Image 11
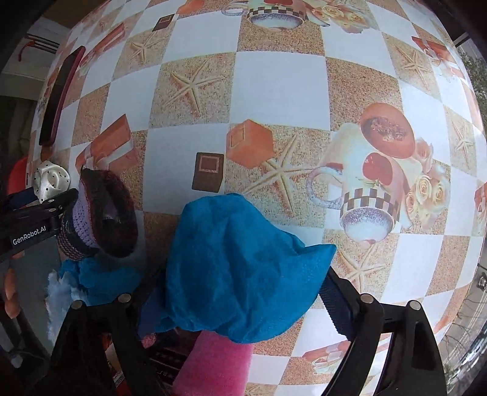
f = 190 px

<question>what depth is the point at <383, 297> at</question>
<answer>4.4 in</answer>
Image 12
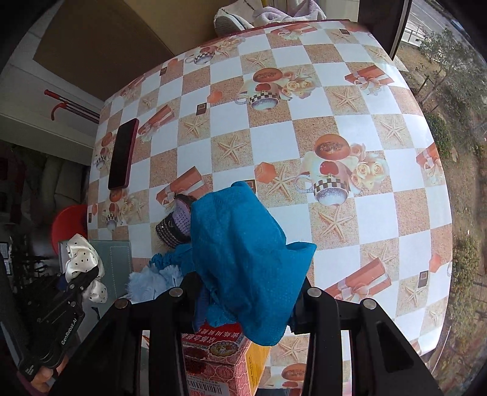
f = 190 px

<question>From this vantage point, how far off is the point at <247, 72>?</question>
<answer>11.1 in</answer>
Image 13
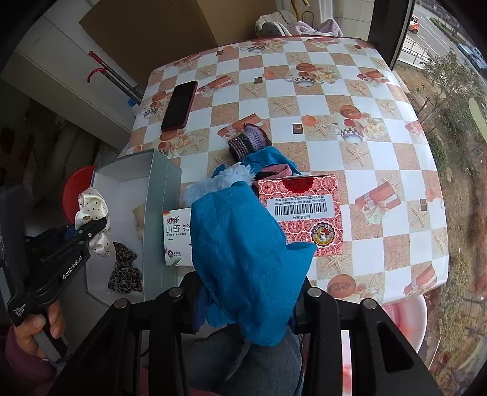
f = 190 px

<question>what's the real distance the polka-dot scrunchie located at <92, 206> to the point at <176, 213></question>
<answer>5.6 in</answer>
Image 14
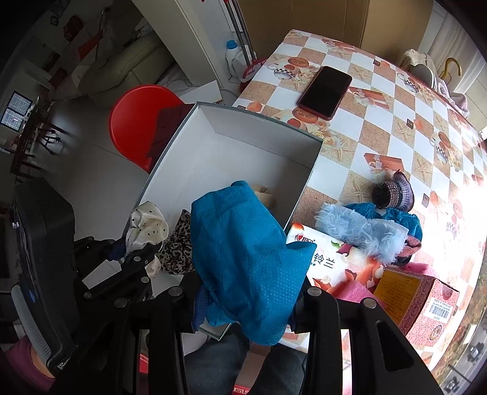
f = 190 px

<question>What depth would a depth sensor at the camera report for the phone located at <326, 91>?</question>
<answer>12.2 in</answer>
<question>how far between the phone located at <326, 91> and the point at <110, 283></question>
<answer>17.8 in</answer>
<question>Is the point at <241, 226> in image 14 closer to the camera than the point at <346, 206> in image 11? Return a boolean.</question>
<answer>true</answer>
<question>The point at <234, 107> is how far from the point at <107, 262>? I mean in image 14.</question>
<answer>54.6 in</answer>
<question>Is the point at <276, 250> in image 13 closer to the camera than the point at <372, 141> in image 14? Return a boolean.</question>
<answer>true</answer>
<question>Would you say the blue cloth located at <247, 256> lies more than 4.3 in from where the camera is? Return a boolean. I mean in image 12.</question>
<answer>false</answer>
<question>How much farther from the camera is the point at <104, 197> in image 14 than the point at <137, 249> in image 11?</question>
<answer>39.4 in</answer>
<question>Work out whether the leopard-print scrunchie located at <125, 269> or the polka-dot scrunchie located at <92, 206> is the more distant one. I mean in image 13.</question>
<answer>the leopard-print scrunchie</answer>
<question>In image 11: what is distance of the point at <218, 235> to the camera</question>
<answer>3.2 in</answer>
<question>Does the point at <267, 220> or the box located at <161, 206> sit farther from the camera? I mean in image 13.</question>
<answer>the box located at <161, 206></answer>
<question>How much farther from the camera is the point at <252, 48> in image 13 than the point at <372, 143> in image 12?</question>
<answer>7.5 in</answer>
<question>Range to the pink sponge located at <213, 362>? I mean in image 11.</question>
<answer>3.9 in</answer>
